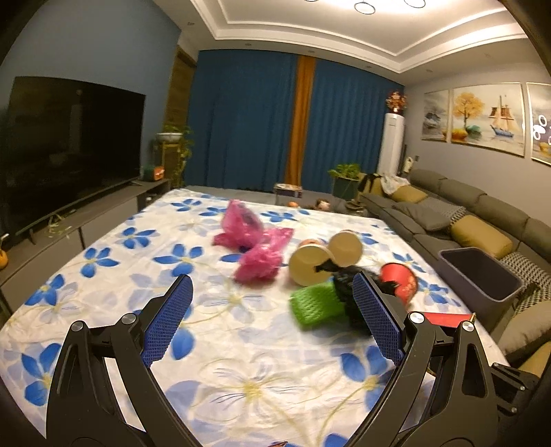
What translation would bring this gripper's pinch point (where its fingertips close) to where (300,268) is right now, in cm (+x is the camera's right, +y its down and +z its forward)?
(4.2, 4.3, 19.2)

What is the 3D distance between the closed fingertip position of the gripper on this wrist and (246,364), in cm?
13.3

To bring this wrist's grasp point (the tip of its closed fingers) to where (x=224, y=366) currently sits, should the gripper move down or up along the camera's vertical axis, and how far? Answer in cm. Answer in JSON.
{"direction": "down", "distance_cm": 11.9}

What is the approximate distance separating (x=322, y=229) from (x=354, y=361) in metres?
0.406

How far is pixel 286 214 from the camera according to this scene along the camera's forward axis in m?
0.640

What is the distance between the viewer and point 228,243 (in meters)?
0.417

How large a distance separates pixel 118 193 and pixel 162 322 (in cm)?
182.2

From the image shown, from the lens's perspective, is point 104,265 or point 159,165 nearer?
point 104,265

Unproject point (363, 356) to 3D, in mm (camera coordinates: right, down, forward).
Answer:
(108, 167, 197)

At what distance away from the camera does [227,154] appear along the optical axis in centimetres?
329.2

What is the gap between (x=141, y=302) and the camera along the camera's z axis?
0.230 metres

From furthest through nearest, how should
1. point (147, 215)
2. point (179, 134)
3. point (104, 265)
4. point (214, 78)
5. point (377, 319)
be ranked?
point (214, 78)
point (179, 134)
point (147, 215)
point (104, 265)
point (377, 319)

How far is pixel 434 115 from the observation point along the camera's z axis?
6.971ft

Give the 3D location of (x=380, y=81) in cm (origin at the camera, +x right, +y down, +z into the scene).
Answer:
(189.1, -243.8, 277.2)

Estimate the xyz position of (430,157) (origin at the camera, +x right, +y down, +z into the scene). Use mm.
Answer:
(2293, -896, 2347)

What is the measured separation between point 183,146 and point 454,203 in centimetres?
315.9

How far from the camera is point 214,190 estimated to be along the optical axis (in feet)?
10.691

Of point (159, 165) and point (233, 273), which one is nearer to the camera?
point (233, 273)

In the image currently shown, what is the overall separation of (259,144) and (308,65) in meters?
1.631

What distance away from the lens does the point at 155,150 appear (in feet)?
6.729

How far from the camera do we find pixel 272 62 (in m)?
2.738

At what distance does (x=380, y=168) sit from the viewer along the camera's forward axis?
3130 mm

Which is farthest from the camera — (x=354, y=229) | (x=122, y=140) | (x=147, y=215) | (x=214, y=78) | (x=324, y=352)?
(x=214, y=78)

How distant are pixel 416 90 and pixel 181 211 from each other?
3.951 m

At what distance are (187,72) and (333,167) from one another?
9.723 ft

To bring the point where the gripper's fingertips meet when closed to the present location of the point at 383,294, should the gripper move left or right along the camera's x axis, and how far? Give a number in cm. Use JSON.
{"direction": "right", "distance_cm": 5.3}

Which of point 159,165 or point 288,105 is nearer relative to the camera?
point 159,165
